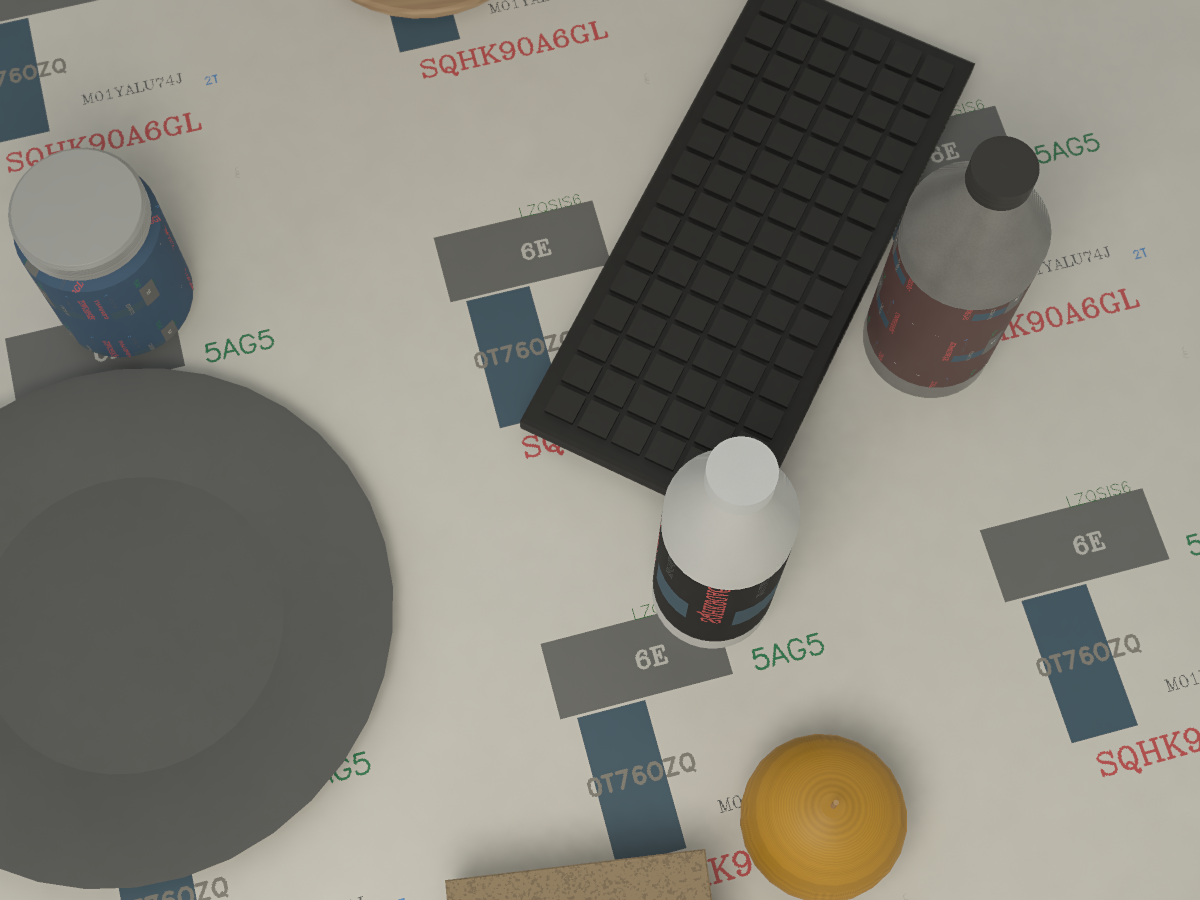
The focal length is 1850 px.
Question: What's the z-distance of the jar @ (100, 252) from the camera? Report lengths in millimetres.
Answer: Roughly 873 mm from the viewpoint.

Question: What's the range from the camera to the keyboard @ (750, 242)? Report lengths in millimetres.
Answer: It's about 983 mm away.

Question: What is the depth value of the point at (56, 473)? Report lengths in millimetres.
Answer: Looks like 941 mm.

Question: Estimate the camera's range to the bottle @ (958, 270). Report lengths in millimetres.
Answer: Roughly 838 mm.

Question: How far back from the lens is the plate @ (175, 624)? Report lengths in millimetres.
Answer: The depth is 919 mm.

Question: Give an estimate of the distance between the jar @ (100, 252) and the plate @ (175, 624). Report lengths in millimetres.
Answer: 188 mm or so.

Question: Range to the point at (273, 427)? Report lengths in millimetres.
Answer: Close to 945 mm.

